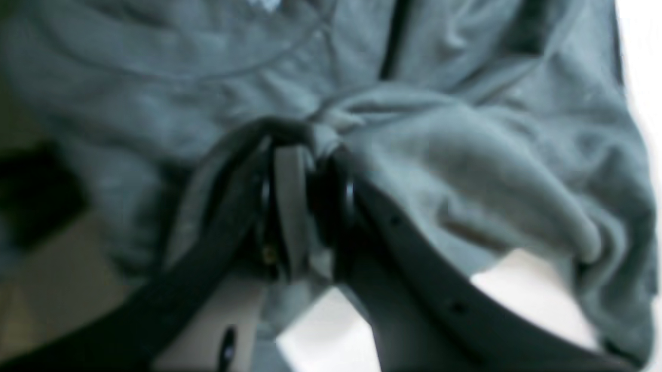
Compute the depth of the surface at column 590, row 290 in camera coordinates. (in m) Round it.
0.26 m

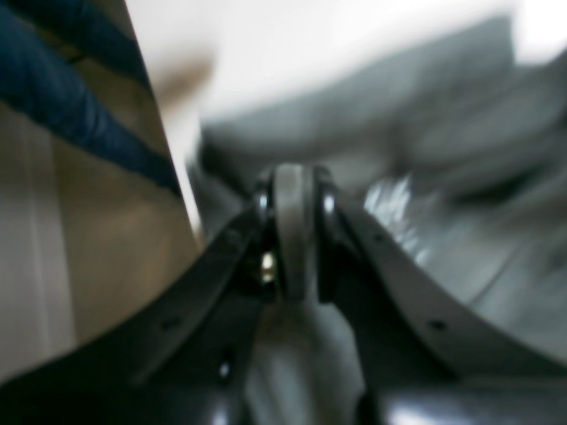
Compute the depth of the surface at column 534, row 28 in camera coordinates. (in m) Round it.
0.15 m

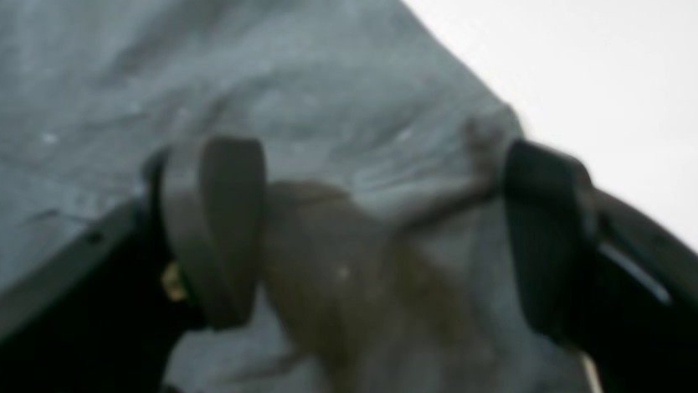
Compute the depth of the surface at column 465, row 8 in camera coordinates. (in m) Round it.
0.13 m

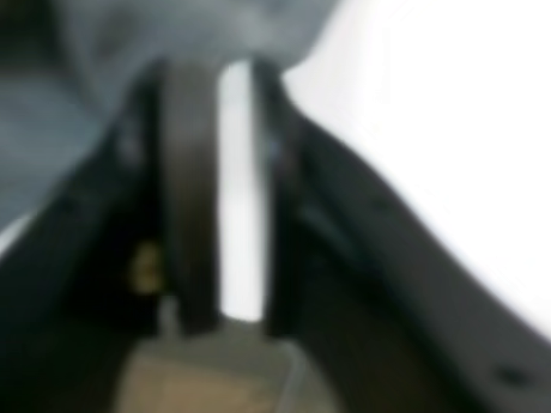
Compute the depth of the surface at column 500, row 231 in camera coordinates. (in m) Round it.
0.21 m

